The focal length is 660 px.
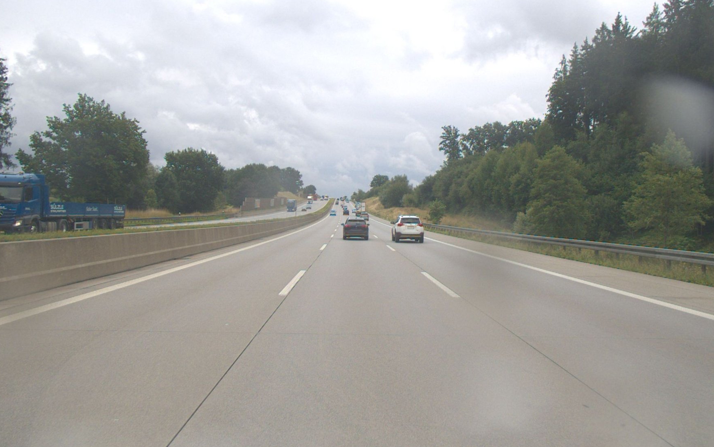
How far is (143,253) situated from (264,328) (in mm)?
11994

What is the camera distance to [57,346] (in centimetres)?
768

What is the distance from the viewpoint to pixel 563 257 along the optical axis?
87.6ft

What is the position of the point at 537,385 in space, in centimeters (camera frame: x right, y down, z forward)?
(168, 144, 614)

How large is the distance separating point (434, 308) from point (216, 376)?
552 cm

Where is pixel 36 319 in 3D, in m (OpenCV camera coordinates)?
(-4.69, 1.34, 9.68)

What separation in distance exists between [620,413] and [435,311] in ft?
18.8

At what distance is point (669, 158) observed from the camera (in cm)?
5514

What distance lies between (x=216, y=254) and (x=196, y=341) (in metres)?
18.7

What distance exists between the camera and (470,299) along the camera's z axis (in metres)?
12.8

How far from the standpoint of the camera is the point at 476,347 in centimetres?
797

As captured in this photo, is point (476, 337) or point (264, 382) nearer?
point (264, 382)

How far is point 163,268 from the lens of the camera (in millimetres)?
19235

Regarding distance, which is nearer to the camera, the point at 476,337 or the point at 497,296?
the point at 476,337

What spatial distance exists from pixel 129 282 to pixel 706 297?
12.6 m

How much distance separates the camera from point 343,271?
1900cm

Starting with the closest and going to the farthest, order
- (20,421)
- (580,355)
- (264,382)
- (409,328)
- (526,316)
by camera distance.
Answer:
(20,421)
(264,382)
(580,355)
(409,328)
(526,316)

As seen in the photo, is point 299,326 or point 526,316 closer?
point 299,326

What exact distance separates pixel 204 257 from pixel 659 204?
45420 mm

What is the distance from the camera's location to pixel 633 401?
570 centimetres

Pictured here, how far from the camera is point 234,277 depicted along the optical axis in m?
16.8

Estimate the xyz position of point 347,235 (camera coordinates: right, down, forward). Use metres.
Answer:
(-0.64, 0.74, 42.43)

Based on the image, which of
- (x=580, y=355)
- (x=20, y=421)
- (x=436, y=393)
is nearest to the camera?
(x=20, y=421)
